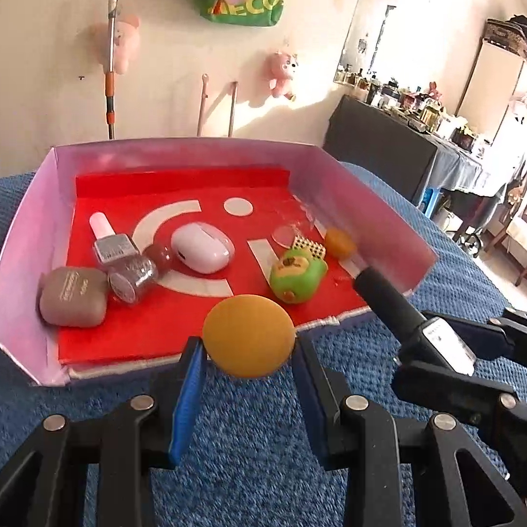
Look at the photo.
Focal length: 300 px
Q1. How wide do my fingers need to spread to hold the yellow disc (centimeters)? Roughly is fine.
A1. 4

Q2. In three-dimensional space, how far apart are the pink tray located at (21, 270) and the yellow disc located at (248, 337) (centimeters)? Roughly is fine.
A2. 15

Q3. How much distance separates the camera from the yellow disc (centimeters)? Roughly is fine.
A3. 12

